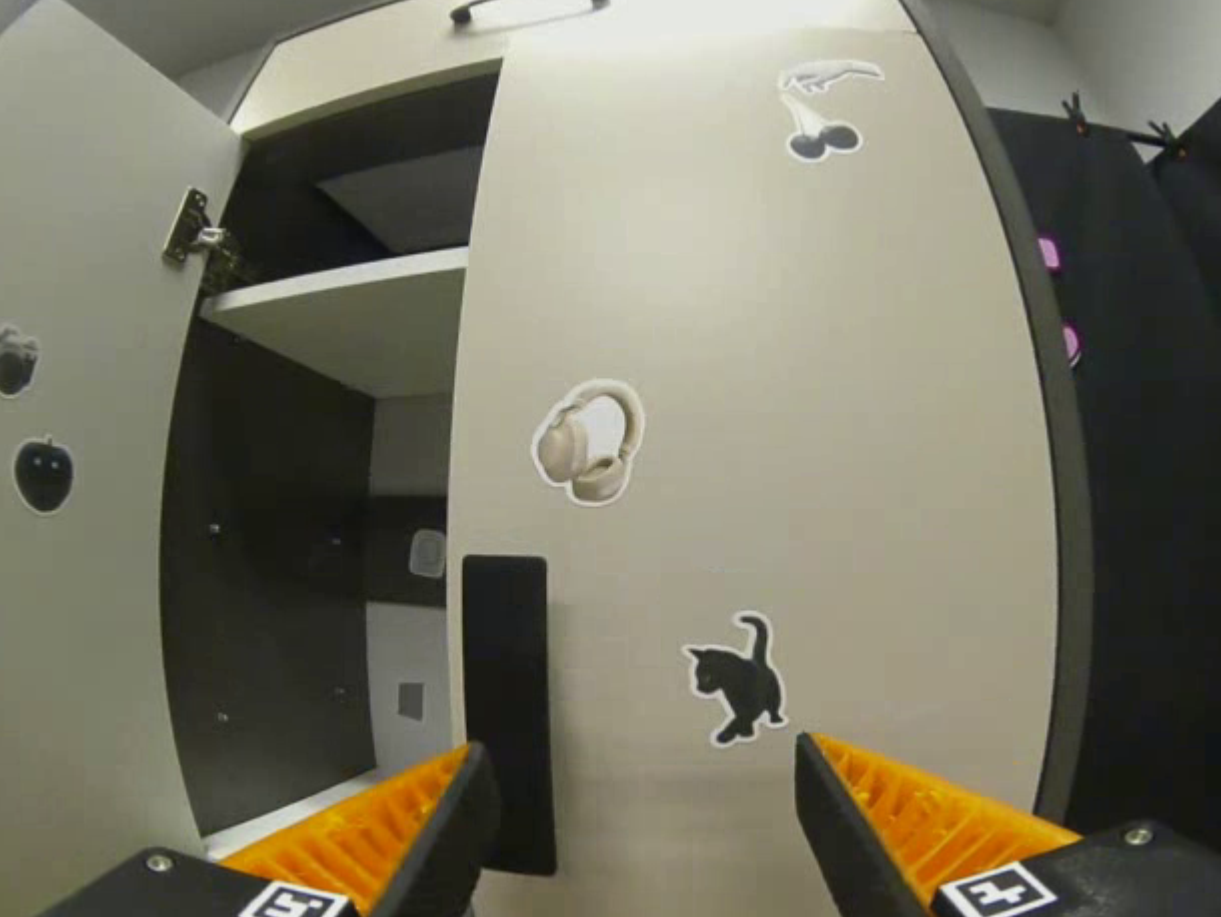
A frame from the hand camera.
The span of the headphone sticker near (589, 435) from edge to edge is 41 mm.
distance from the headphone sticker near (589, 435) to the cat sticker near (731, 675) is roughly 120 mm
